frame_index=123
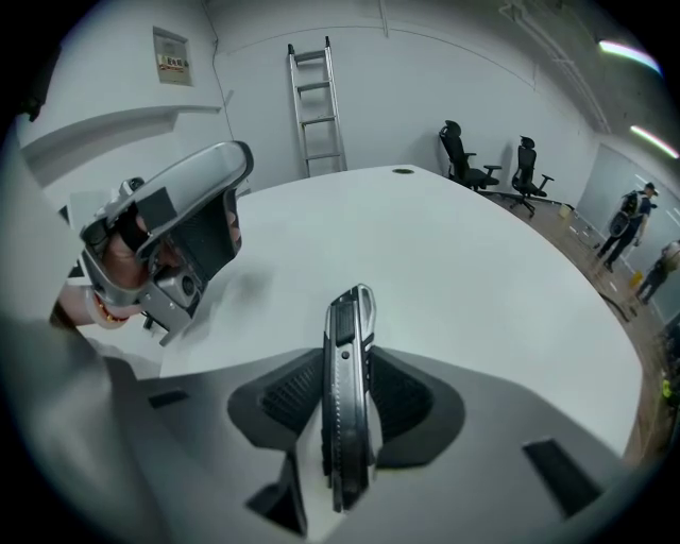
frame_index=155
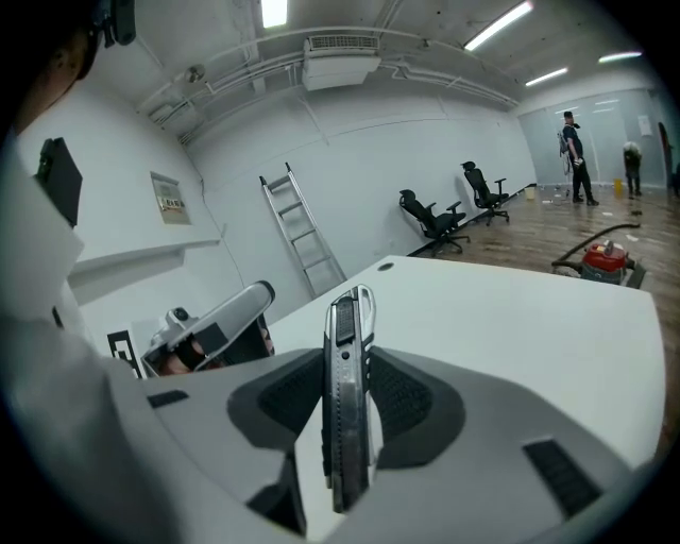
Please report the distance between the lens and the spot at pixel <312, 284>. Around 214.8 centimeters.
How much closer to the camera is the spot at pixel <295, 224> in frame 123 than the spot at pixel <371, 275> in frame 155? 34.0 centimeters.
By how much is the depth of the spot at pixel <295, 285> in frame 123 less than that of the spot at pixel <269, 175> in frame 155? 159.1 centimeters.
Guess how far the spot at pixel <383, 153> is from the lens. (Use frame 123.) Around 164.1 centimeters.
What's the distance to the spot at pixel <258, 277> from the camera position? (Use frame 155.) Around 197.8 centimeters.
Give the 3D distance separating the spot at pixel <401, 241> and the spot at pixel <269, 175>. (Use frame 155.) Around 206.8 centimeters.
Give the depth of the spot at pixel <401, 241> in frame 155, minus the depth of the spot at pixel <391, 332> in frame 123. 224.3 centimeters.
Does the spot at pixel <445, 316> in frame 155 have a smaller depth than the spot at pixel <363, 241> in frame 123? No.
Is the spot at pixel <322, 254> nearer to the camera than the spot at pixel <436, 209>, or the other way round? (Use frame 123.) The spot at pixel <322, 254>.
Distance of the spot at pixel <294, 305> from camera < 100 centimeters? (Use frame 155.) No.
